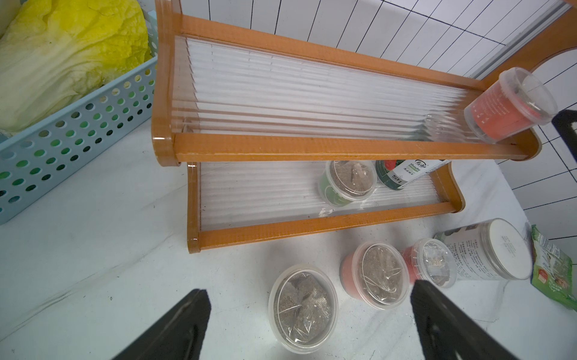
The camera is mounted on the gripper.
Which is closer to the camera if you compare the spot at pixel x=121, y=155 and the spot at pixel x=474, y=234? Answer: the spot at pixel x=121, y=155
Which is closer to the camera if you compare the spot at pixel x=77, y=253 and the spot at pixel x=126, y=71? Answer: the spot at pixel x=77, y=253
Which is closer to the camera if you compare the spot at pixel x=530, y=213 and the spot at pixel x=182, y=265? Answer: the spot at pixel x=182, y=265
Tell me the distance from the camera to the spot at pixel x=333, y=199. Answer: 12.1 in
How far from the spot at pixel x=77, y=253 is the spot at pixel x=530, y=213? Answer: 36.8 in
